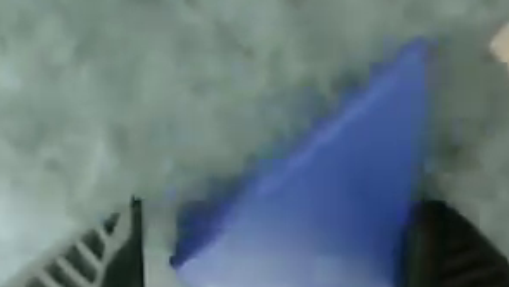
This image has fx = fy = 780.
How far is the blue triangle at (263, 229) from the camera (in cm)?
10.8
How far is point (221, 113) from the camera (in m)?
0.11
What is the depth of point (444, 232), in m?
0.11
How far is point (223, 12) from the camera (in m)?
0.10
